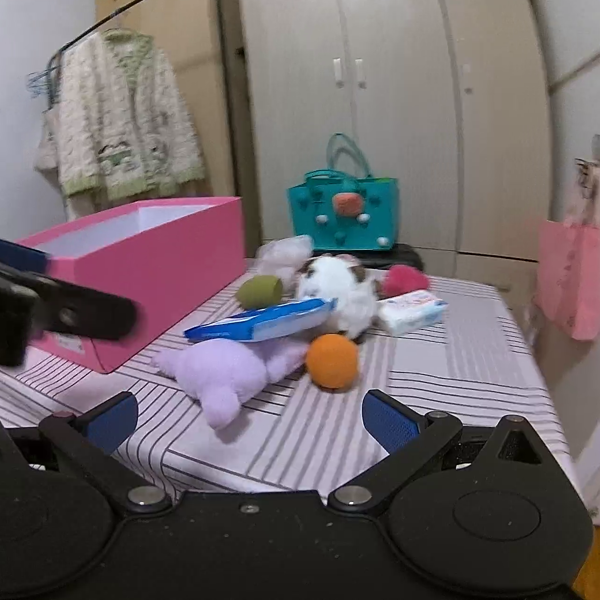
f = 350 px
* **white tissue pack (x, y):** 411,311
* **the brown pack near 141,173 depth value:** Not in view.
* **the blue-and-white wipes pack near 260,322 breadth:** 1 inch.
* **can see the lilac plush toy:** Yep.
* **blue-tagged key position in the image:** Not in frame.
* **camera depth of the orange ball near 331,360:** 10 inches.
